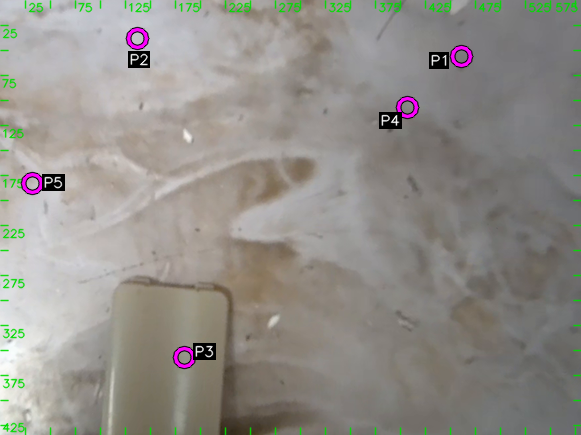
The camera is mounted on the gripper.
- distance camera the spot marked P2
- 8.8 cm
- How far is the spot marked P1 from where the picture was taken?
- 10.4 cm
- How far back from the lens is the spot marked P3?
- 8.8 cm
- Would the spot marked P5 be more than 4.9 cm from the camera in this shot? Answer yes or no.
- yes
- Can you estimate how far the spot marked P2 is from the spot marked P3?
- 6.2 cm
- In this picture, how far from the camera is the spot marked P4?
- 10.2 cm
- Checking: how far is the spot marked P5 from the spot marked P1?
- 9.0 cm
